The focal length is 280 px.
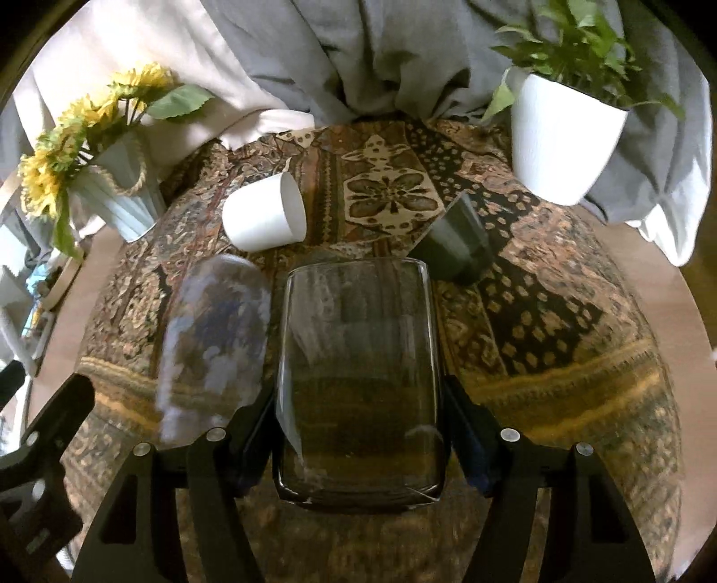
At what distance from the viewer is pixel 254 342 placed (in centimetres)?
15.9

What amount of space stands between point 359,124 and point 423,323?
0.38m

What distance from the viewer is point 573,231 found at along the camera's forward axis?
0.23 meters

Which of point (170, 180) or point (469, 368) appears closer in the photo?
point (469, 368)

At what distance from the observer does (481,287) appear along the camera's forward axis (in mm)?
206

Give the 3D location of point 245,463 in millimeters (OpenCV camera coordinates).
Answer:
(-34, 45, 66)

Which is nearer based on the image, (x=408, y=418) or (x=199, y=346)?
(x=408, y=418)

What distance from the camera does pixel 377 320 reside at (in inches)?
3.77

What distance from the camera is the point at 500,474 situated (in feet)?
0.20

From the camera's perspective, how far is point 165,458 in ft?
0.20

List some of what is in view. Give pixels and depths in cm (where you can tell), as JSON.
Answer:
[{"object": "green plant", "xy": [560, 135], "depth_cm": 17.9}, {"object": "dark cup", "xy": [457, 245], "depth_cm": 17.5}, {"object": "patterned cloth", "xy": [560, 323], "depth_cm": 17.9}, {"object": "clear smoky glass tumbler", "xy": [359, 372]}]

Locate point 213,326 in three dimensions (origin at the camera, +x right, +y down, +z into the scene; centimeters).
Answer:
(-8.3, 1.0, 13.9)

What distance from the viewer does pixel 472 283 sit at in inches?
7.54

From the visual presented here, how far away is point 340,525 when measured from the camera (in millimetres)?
127

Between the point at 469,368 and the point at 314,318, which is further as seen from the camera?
the point at 469,368

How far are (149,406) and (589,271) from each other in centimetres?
42.6

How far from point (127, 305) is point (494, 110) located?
18.07 inches

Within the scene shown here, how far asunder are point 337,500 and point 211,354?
10.1 centimetres
